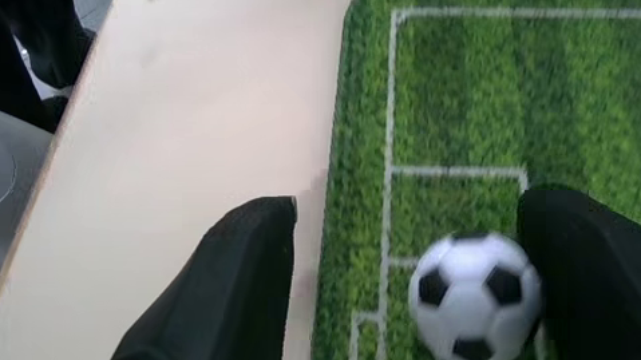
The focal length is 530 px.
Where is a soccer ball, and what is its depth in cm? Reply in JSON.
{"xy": [474, 289], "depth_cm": 8.3}
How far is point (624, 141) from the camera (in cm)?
11.7
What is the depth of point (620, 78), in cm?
12.5
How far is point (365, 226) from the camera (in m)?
0.109
